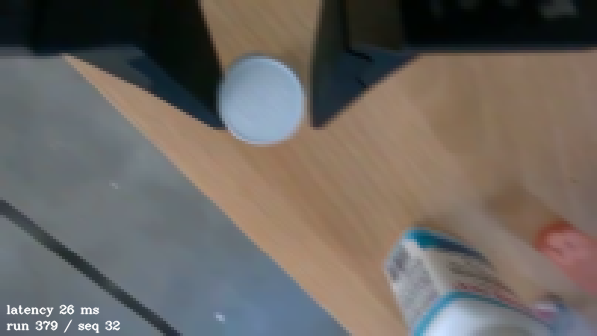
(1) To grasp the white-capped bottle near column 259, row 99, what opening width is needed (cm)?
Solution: 2.4
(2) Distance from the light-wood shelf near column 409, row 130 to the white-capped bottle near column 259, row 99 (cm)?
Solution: 9.7
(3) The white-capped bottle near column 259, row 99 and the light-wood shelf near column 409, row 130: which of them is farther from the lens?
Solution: light-wood shelf
